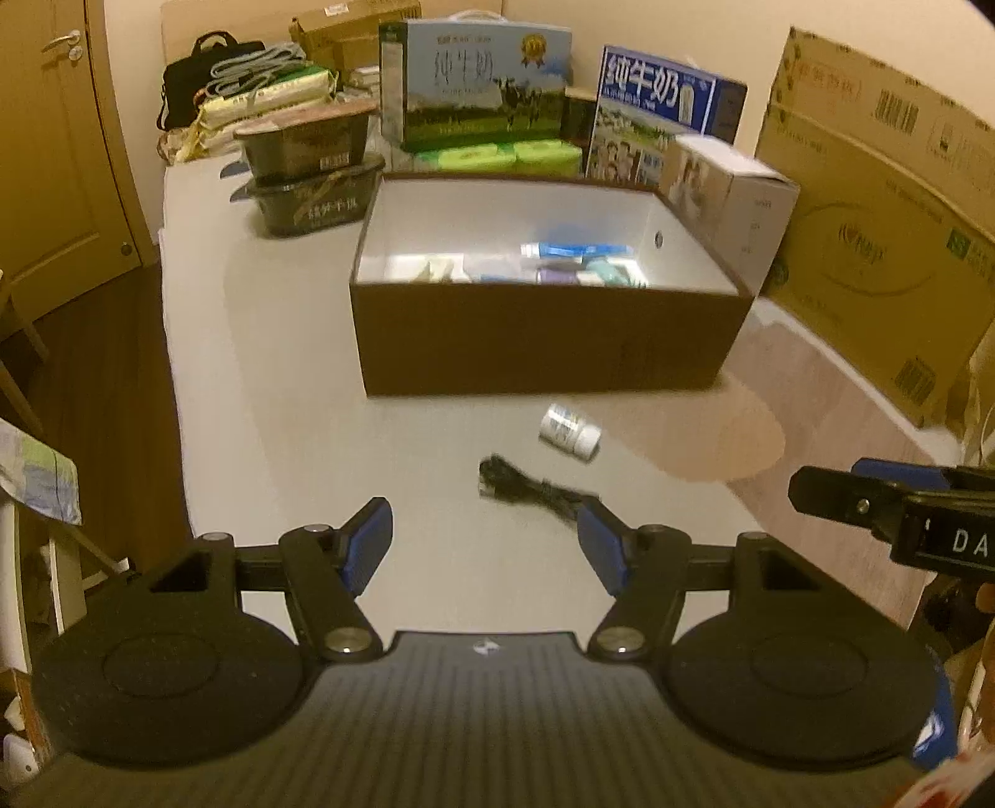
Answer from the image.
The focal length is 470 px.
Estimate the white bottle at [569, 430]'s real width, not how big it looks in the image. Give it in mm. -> 32
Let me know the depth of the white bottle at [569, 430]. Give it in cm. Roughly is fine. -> 36
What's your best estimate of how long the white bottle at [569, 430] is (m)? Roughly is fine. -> 0.05
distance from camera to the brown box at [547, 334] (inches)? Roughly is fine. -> 14
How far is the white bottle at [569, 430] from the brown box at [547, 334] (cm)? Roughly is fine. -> 8
